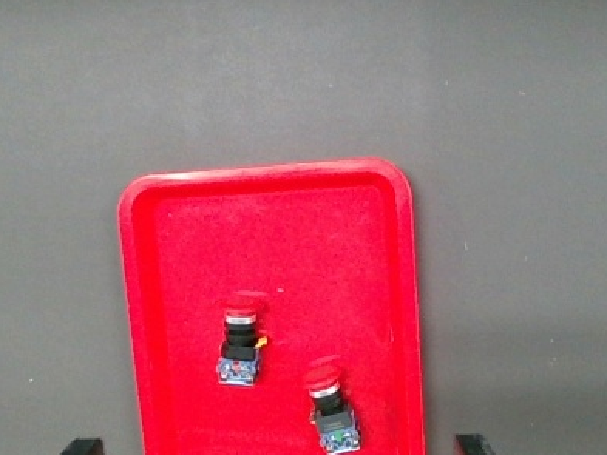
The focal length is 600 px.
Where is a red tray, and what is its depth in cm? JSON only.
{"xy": [317, 236], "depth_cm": 55.4}
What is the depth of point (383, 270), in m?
0.552
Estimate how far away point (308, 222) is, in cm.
55.3
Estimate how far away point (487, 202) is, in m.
0.536
